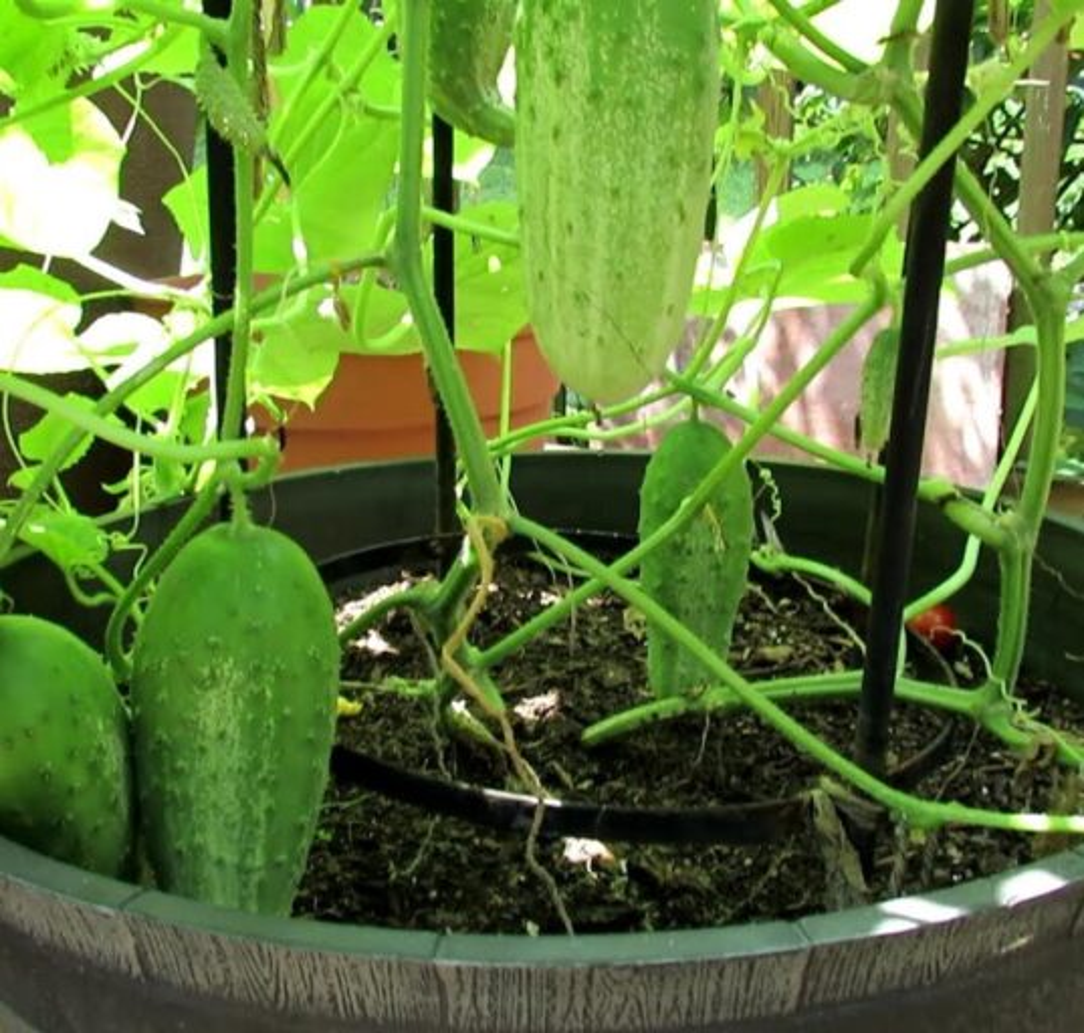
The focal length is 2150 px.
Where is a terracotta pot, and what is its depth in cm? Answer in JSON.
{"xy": [404, 406], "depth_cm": 154.3}
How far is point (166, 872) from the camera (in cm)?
86.9
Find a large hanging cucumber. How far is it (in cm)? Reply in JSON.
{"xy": [233, 717], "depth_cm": 84.1}
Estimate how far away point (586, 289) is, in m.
0.78
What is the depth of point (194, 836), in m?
0.85
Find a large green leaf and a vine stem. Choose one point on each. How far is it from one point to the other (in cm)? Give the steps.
Large green leaf: at (348, 192), depth ~ 116.7 cm
Vine stem: at (150, 574), depth ~ 88.9 cm
Offset across the image ~ 20.7 cm
Depth offset = 116.7 - 88.9 = 27.8 cm
Total distance = sqrt(offset across the image**2 + depth offset**2) = sqrt(20.7**2 + 27.8**2) = 34.7 cm
